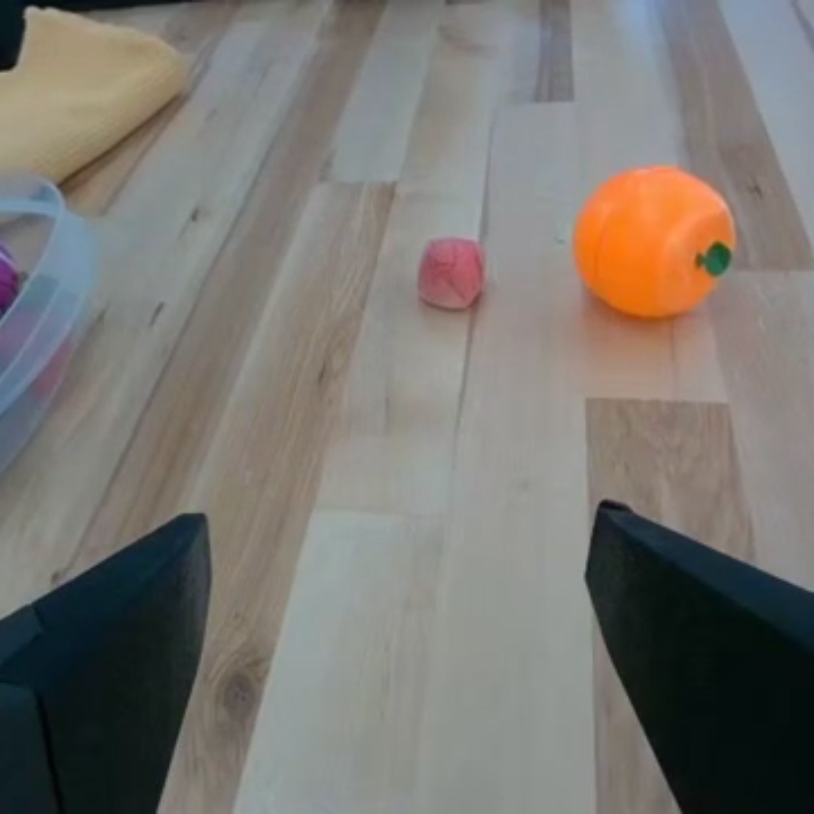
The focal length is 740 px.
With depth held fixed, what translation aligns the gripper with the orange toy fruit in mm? Right: 105 millimetres / up: 31 millimetres.
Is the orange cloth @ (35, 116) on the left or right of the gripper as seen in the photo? Left.
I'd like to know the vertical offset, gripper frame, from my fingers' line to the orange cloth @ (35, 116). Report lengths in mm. Up: 75 millimetres.
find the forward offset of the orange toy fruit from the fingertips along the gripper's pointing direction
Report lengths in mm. 171 millimetres.
